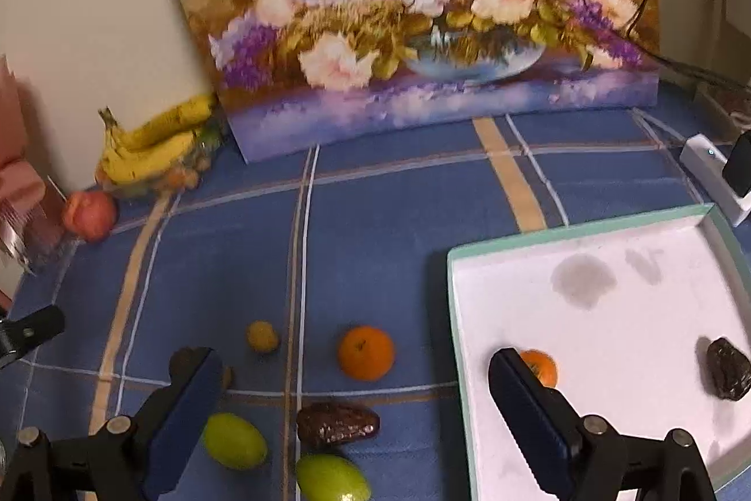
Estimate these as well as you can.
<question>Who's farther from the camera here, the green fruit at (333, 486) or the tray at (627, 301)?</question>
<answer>tray</answer>
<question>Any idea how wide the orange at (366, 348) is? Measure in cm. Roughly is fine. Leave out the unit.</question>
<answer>4</answer>
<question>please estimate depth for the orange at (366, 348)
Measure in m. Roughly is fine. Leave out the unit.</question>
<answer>0.23</answer>
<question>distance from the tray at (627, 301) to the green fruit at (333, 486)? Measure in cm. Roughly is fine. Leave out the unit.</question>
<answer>25</answer>
